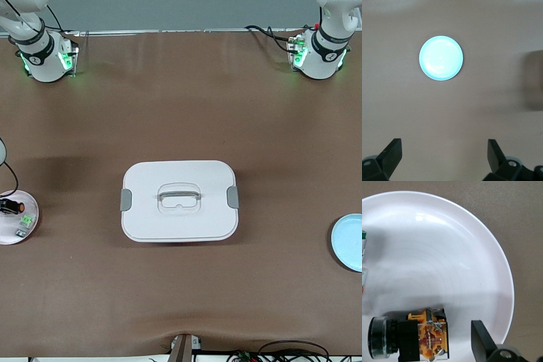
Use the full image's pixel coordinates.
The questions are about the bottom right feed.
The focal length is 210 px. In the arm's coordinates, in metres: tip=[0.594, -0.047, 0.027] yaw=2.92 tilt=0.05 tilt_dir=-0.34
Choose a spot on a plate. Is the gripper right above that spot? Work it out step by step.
Plate: pixel (466, 259)
Going straight down, the gripper lands at: (412, 313)
Offset right in the image ≈ 0.048 m
Offset up in the image ≈ 0.047 m
Image right, in the arm's axes = (cos(yaw), sin(yaw)) = (cos(2.92), sin(2.92)) = (-0.976, 0.220)
Image up, in the arm's axes = (-sin(yaw), cos(yaw)) = (-0.220, -0.976)
Move = offset right · image right + offset up · image up = 0.048 · (-0.976, 0.220) + 0.047 · (-0.220, -0.976) = (-0.057, -0.035) m
Target = tip + move = (0.594, -0.047) + (-0.057, -0.035) = (0.537, -0.082) m
Length of the move = √((-0.057)² + (-0.035)²) = 0.067 m
Lined up (within 0.02 m)? 0.067 ≥ 0.02, so no
